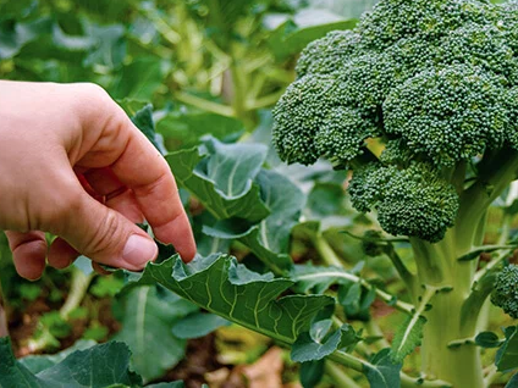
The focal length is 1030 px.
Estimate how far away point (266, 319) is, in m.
0.441
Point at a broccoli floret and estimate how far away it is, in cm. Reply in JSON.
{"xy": [441, 101], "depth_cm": 43.0}
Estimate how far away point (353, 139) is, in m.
0.449
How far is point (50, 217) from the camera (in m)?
0.368
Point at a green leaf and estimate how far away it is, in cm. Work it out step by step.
Pixel: (238, 295)
Edges: (148, 266), (312, 317)
Size in the image = √((312 - 148)² + (317 - 266)²) = 172 px
True size ≈ 7.2 cm
Depth = focal length · true size / size in the image = 1030 · 7.2 / 172 = 43.1 cm
